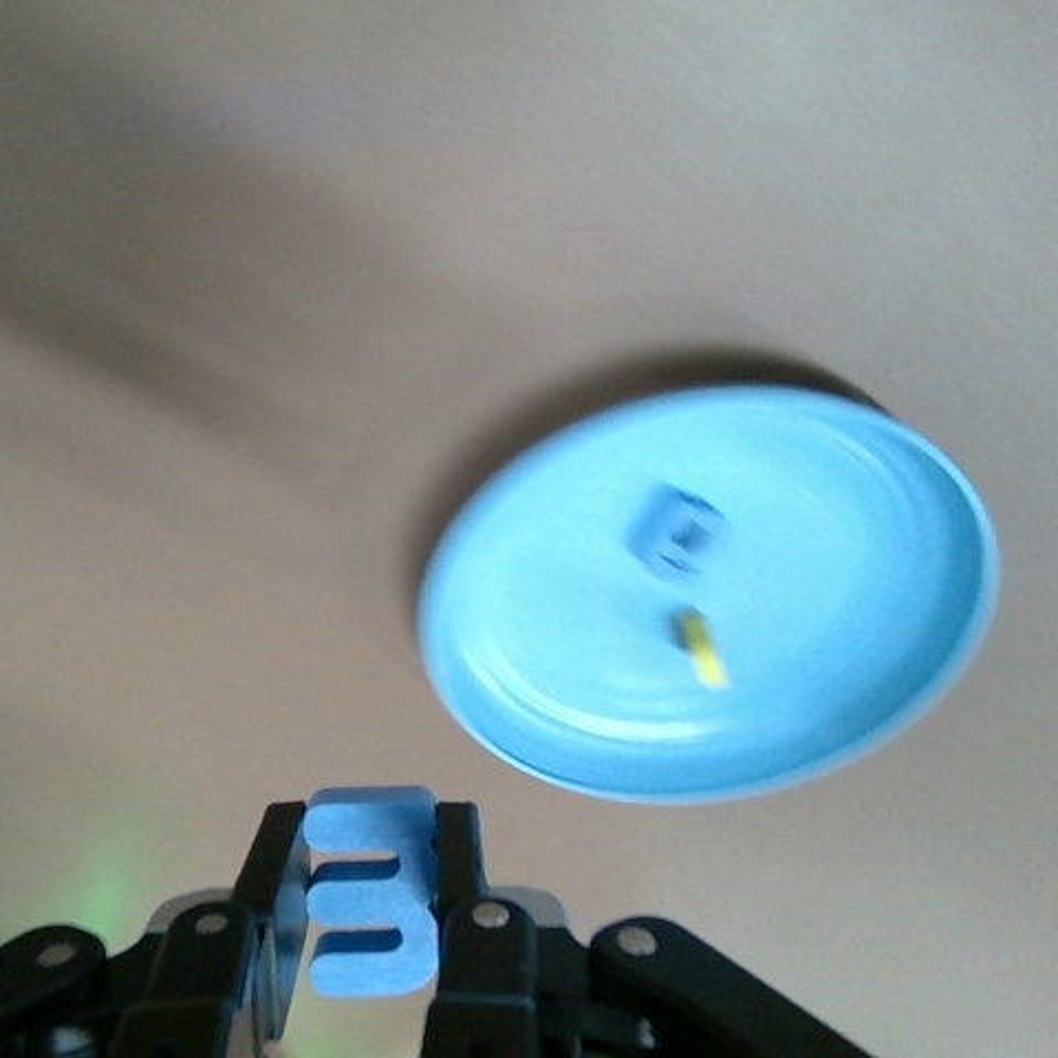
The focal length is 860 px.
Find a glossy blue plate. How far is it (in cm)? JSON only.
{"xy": [710, 594], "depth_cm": 32.2}
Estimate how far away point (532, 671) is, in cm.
34.5
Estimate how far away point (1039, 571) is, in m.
0.314
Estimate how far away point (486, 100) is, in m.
0.226
